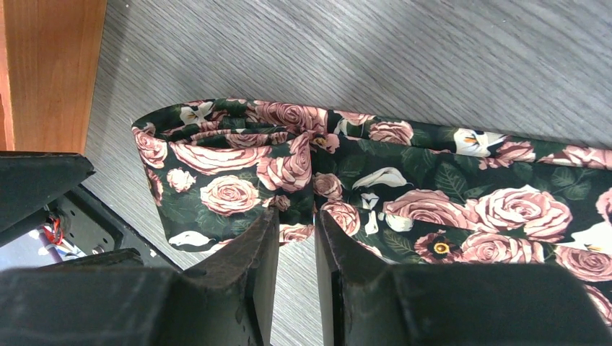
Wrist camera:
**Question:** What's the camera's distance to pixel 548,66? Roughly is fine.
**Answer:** 4 inches.

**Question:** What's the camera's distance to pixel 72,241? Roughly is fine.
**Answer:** 12 inches.

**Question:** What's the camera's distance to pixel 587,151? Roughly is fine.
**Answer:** 4 inches.

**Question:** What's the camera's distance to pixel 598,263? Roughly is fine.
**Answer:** 5 inches.

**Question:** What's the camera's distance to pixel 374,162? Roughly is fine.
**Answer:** 5 inches.

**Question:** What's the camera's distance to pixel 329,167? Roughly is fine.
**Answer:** 6 inches.

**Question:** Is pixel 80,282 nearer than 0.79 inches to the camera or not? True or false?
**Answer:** False.

